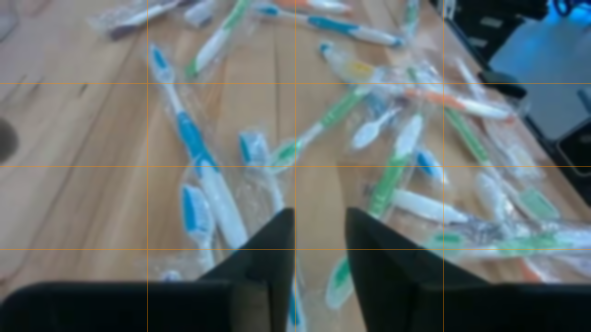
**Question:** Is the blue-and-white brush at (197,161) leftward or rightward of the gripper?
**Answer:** left

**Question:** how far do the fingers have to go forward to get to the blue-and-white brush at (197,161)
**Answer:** approx. 73 mm

